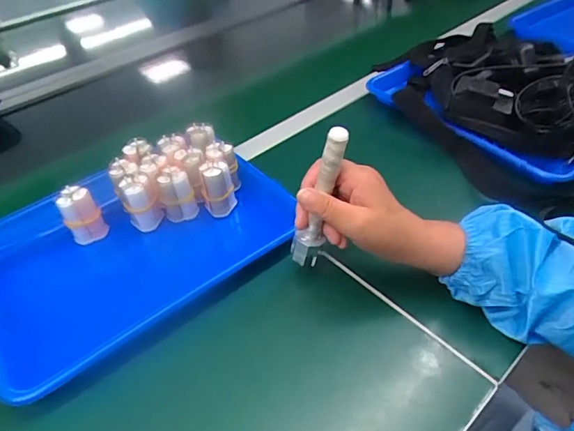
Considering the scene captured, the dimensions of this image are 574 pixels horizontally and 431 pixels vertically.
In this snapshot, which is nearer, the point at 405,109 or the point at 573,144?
the point at 573,144

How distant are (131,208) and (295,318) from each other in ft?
0.727

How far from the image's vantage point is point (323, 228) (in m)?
0.414

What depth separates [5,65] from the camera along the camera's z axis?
3.867 feet

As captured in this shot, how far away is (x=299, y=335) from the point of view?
473 mm

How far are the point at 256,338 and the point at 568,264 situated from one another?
1.017 ft

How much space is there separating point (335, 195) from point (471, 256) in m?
0.131

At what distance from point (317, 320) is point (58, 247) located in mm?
312

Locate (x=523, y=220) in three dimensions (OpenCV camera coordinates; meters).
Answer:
(0.205, 0.004, 0.367)

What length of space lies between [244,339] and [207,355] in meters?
0.042

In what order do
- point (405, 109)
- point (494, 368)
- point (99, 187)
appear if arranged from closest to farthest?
1. point (494, 368)
2. point (99, 187)
3. point (405, 109)

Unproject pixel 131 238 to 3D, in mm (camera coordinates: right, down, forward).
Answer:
(-189, 28, 516)

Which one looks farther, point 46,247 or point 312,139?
point 312,139

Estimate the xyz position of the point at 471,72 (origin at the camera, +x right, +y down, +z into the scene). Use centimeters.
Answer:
(26.9, -20.9, 61.9)

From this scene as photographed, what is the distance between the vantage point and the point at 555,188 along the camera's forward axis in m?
0.511

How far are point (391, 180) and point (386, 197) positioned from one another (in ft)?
1.004

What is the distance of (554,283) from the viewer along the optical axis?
1.162 ft

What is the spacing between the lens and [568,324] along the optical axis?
1.173 ft

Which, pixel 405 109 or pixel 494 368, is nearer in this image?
pixel 494 368

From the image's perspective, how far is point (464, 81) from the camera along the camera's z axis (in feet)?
1.961

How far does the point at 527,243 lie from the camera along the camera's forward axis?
0.369 meters

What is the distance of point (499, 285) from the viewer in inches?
14.64

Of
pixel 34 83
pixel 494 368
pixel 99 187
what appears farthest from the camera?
pixel 34 83
